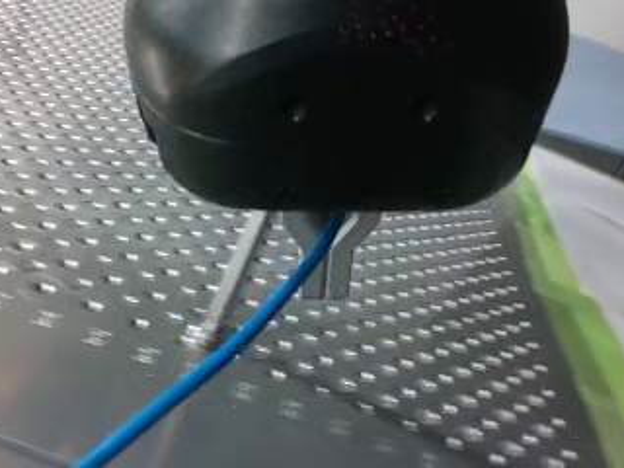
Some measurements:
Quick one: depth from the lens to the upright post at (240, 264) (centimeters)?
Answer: around 22.6 cm
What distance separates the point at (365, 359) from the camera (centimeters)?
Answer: around 27.2 cm
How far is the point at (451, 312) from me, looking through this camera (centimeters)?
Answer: around 33.8 cm
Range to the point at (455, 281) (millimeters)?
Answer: around 373 mm
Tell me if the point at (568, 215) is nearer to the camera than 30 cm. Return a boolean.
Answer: false
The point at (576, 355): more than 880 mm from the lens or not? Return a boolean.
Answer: false
